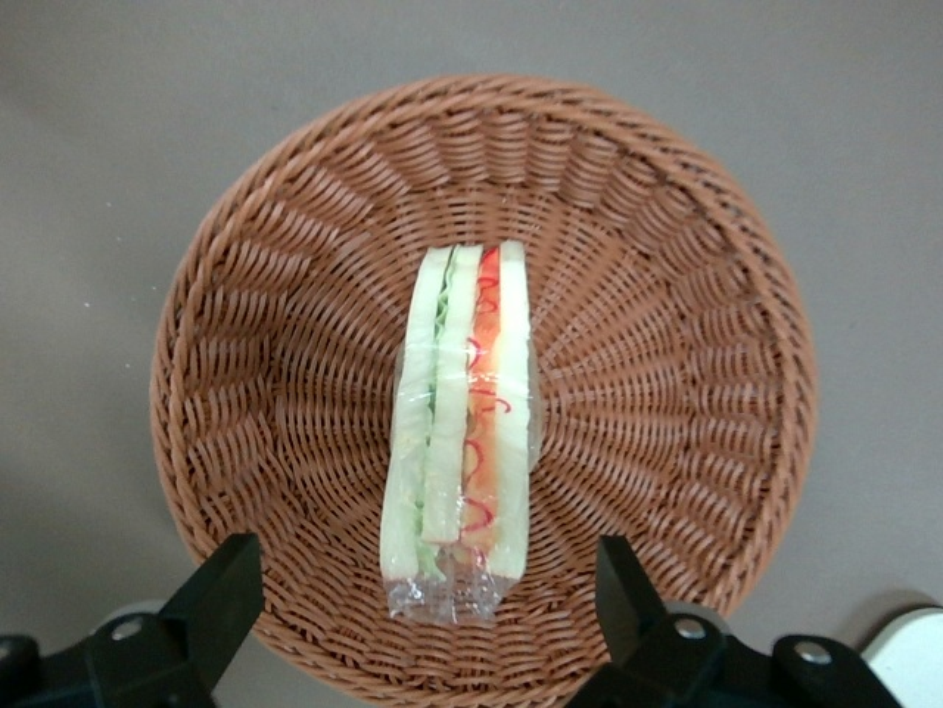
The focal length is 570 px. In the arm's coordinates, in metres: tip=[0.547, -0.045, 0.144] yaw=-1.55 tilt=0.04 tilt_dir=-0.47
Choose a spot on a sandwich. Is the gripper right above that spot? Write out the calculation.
Sandwich: pixel (460, 428)
Spot straight below the gripper: (436, 513)
Error right in the image ≈ 0.008 m
Error up in the image ≈ 0.023 m
Image right, in the arm's axes = (cos(yaw), sin(yaw)) = (cos(-1.55), sin(-1.55)) = (0.021, -1.000)
Image up, in the arm's axes = (-sin(yaw), cos(yaw)) = (1.000, 0.021)
Move = error right × image right + error up × image up = 0.008 × (0.021, -1.000) + 0.023 × (1.000, 0.021) = (0.023, -0.008) m
Target = tip + move = (0.547, -0.045) + (0.023, -0.008) = (0.570, -0.053) m
Length of the move = √(0.023² + (-0.008)²) = 0.024 m
Lined up (within 0.02 m)? 0.024 ≥ 0.02, so no
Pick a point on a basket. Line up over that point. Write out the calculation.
Basket: pixel (663, 339)
Spot straight below the gripper: (436, 513)
Error right in the image ≈ 0.112 m
Error up in the image ≈ 0.045 m
Image right, in the arm's axes = (cos(yaw), sin(yaw)) = (cos(-1.55), sin(-1.55)) = (0.021, -1.000)
Image up, in the arm's axes = (-sin(yaw), cos(yaw)) = (1.000, 0.021)
Move = error right × image right + error up × image up = 0.112 × (0.021, -1.000) + 0.045 × (1.000, 0.021) = (0.047, -0.111) m
Target = tip + move = (0.547, -0.045) + (0.047, -0.111) = (0.594, -0.156) m
Length of the move = √(0.047² + (-0.111)²) = 0.121 m
Already lined up (within 0.02 m)? 0.121 ≥ 0.02, so no
